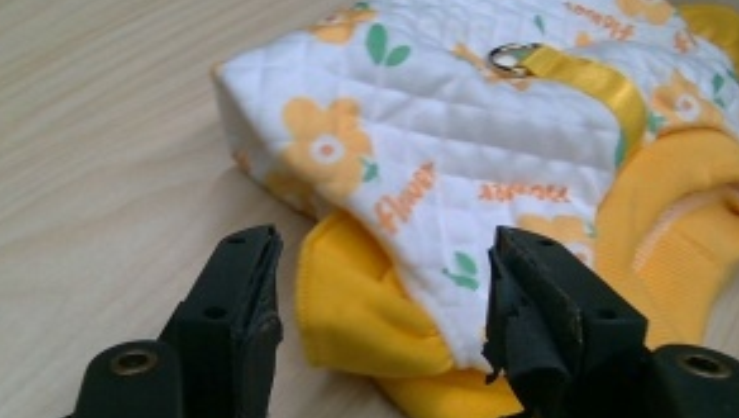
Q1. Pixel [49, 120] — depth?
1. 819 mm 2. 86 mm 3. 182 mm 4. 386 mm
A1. 3

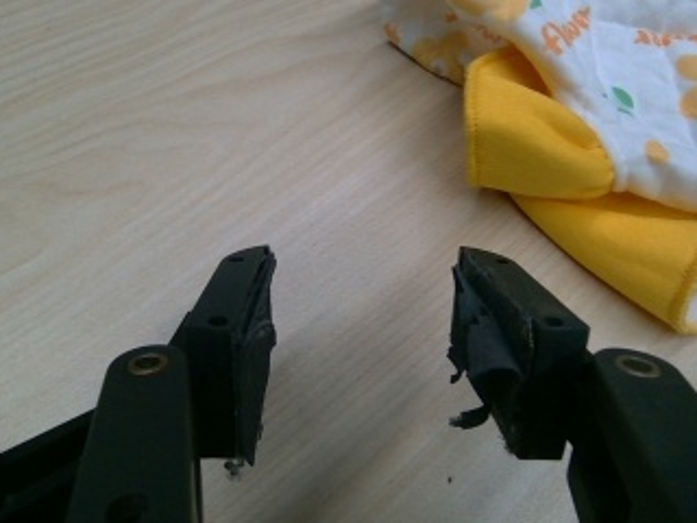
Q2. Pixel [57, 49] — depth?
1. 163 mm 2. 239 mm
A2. 1

